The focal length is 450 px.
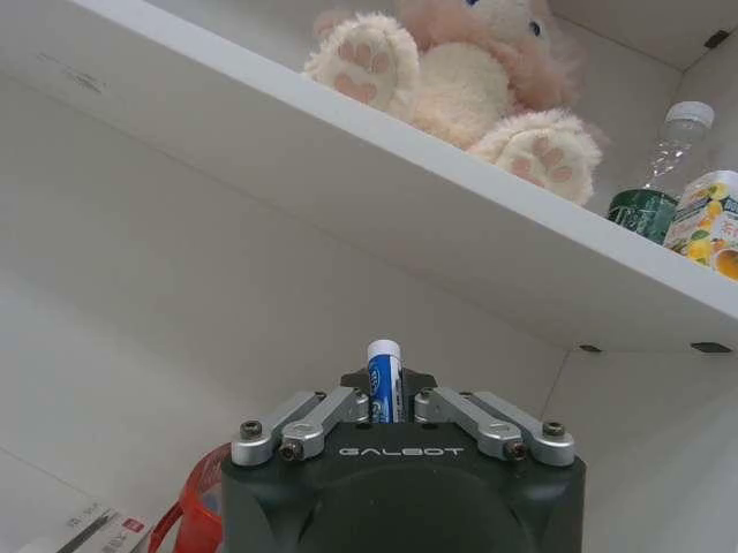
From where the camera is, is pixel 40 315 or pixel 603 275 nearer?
pixel 603 275

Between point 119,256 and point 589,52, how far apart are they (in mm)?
553

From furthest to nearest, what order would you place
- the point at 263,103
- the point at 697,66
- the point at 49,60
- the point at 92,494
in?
the point at 697,66
the point at 92,494
the point at 49,60
the point at 263,103

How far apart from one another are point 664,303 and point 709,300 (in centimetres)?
2.2

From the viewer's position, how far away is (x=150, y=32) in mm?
232

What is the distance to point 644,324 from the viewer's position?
28.2 centimetres

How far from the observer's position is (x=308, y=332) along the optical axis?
448 mm

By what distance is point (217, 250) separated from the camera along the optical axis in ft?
1.505

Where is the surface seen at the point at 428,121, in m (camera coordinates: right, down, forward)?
(0.046, -0.111, 0.319)

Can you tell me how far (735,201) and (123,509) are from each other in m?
0.535

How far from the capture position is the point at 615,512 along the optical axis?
0.924 feet

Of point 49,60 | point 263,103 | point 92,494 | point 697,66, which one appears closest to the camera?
point 263,103

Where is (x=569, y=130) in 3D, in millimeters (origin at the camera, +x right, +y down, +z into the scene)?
(116, -83, 252)

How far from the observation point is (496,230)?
255 mm

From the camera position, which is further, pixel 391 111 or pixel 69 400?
pixel 69 400

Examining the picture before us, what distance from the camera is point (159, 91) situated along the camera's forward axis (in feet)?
0.989

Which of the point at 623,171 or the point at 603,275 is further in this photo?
the point at 623,171

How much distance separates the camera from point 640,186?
0.336 metres

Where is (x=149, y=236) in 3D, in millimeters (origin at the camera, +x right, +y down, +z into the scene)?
(-218, -43, 460)

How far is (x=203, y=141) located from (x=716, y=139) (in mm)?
420

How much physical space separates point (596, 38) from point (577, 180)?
0.361 m

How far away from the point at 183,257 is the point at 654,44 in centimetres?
54.8

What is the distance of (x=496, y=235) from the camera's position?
26.1 cm
